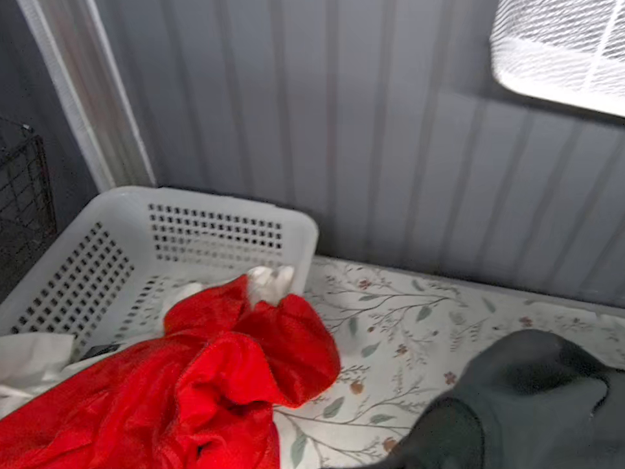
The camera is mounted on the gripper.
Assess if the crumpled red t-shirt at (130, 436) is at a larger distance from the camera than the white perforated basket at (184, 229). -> no
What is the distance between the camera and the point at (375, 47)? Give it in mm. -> 459 millimetres, roughly.
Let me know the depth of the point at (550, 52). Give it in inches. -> Roughly 12.3 inches from the viewpoint.
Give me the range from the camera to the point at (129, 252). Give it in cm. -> Roughly 63.6 centimetres.
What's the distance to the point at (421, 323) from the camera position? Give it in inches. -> It's roughly 22.9 inches from the lens.
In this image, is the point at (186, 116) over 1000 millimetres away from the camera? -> no
